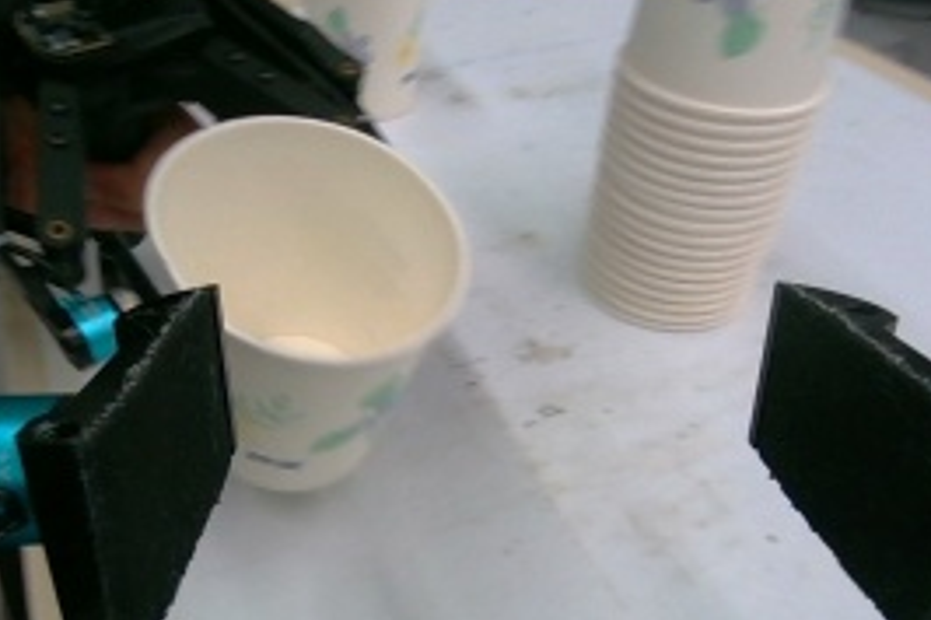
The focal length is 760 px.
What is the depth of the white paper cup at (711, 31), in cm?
23.2
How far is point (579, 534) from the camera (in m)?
0.238
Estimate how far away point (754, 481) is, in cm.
25.3
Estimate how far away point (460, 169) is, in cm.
39.3
